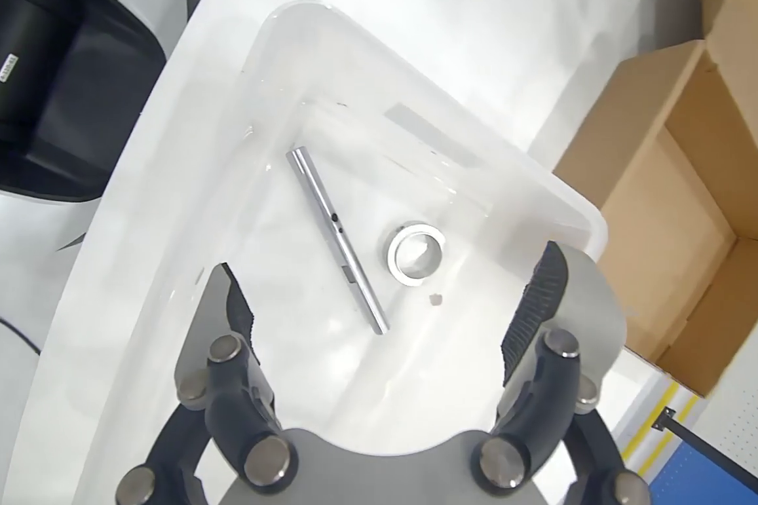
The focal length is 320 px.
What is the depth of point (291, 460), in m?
0.056
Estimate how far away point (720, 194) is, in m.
0.327
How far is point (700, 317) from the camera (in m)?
0.379
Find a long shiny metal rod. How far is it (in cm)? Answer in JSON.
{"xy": [300, 159], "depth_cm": 21.2}
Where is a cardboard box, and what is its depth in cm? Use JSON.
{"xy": [699, 152], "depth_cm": 29.0}
